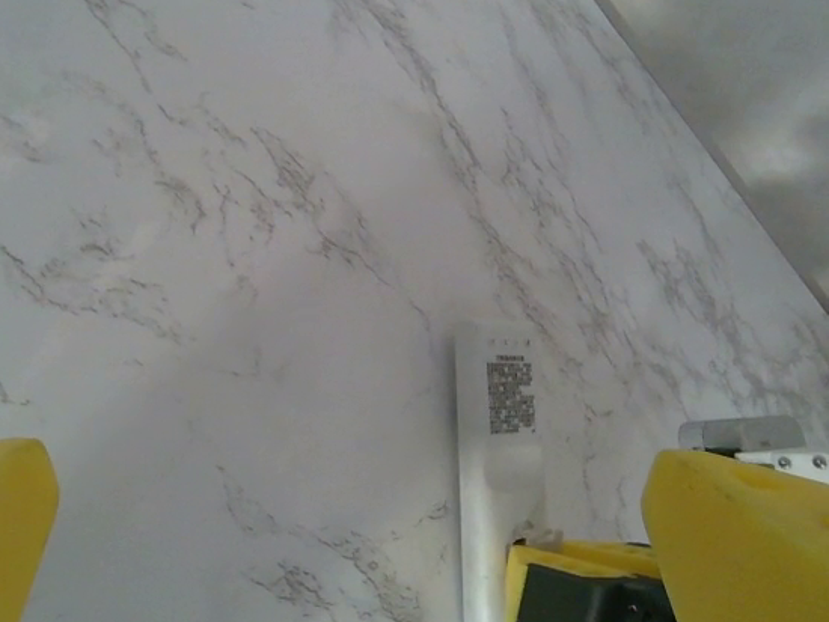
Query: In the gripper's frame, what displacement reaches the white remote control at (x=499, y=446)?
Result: right by 2.9in, then down by 5.4in, then forward by 5.9in
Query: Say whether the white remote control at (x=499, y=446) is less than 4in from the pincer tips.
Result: no
